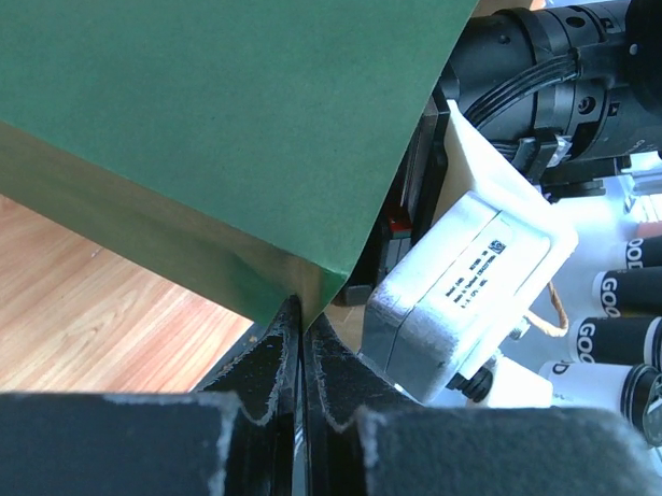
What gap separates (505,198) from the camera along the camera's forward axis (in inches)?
4.68

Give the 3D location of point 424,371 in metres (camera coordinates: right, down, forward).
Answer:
(0.022, 0.030, 0.112)

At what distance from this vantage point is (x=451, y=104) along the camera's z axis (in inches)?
5.41

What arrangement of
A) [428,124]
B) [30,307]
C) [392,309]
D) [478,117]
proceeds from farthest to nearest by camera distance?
[30,307], [478,117], [428,124], [392,309]

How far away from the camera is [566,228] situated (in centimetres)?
11.5

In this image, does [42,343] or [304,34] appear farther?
[42,343]

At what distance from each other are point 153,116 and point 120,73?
0.018m

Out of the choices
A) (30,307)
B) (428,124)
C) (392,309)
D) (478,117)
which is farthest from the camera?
(30,307)

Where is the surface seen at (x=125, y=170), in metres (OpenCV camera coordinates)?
(-0.055, -0.021, 0.121)

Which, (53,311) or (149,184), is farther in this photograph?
(53,311)

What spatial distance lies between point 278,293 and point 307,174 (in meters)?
0.044

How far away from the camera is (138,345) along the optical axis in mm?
311

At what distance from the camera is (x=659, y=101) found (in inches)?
6.13

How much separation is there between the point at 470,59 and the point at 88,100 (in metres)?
0.119

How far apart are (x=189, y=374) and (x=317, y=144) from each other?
0.265 meters

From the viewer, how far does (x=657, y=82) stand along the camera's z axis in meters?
0.151

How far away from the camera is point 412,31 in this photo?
0.401 ft

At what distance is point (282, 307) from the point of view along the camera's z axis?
13.0cm

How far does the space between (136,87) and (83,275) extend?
8.12 inches

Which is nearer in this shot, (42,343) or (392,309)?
(392,309)

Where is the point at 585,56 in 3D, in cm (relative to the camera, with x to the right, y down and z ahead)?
(8.3, -6.3, 15.7)

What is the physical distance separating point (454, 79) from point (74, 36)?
0.113 m

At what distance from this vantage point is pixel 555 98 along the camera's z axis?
16.2cm
